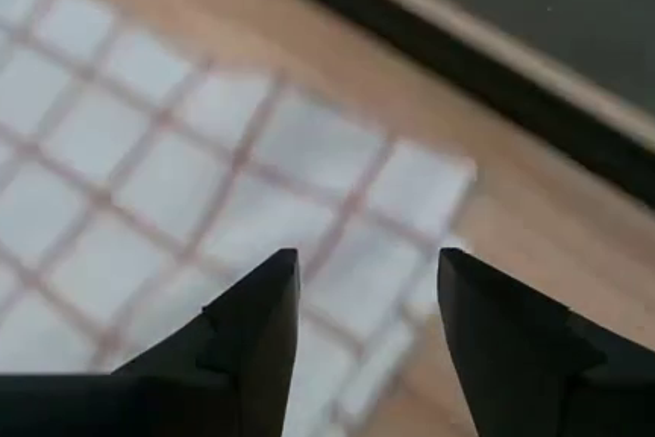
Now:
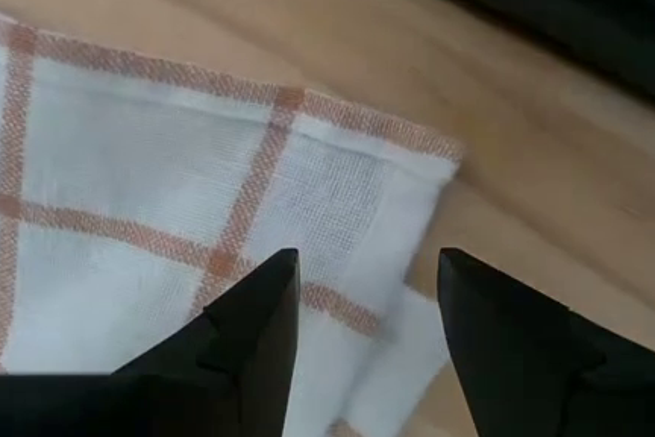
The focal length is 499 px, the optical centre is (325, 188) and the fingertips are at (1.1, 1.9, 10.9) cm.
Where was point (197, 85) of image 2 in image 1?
[354, 121]
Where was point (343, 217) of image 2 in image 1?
[418, 192]
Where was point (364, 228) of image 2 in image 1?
[428, 199]
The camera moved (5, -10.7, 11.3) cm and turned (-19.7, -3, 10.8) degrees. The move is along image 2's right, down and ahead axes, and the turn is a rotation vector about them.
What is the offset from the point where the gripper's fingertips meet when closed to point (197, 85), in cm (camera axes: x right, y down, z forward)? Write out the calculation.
Match in image 1: (354, 121)
Lens distortion: small
Corrected for the turn = (354, 121) rotated by (19.7, 3, -10.8) degrees = (353, -77)
Disparity in y = -77 - 85 = -162 px
Pixels from centre = -77 - 188 = -265 px
Depth = (focal length * move down - pixels from centre * move ahead) / disparity = (499 * (-10.7) - (-265) * 11.3) / (-162) = (-5339.3 - (-2994.5)) / (-162) = -2344.8 / (-162) = 14.5 cm
Right of the camera = (x - centre x) * depth / focal length = (197 - 325) * 14.5 / 499 = -3.7 cm
Down from the camera = (y - centre y) * depth / focal length = (85 - 188) * 14.5 / 499 = -3.0 cm
Offset = (right, down, depth) - fingertips = (-3.7, -3.0, 14.5) - (1.1, 1.9, 10.9) = (-4.8, -4.9, 3.6) cm
If I closed now, would that point be between the fingertips? no
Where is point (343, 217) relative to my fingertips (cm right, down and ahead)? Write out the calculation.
Match in image 1: (418, 192)
Lens distortion: small
Corrected for the turn = (418, 192) rotated by (19.7, 3, -10.8) degrees = (434, -8)
Disparity in y = -8 - 217 = -225 px
Pixels from centre = -8 - 188 = -196 px
Depth = (focal length * move down - pixels from centre * move ahead) / disparity = (499 * (-10.7) - (-196) * 11.3) / (-225) = (-5339.3 - (-2214.8)) / (-225) = -3124.5 / (-225) = 13.9 cm
Right of the camera = (x - centre x) * depth / focal length = (343 - 325) * 13.9 / 499 = 0.5 cm
Down from the camera = (y - centre y) * depth / focal length = (217 - 188) * 13.9 / 499 = 0.8 cm
Offset = (right, down, depth) - fingertips = (0.5, 0.8, 13.9) - (1.1, 1.9, 10.9) = (-0.6, -1.1, 3.0) cm
If I closed now, would that point be between the fingertips? no
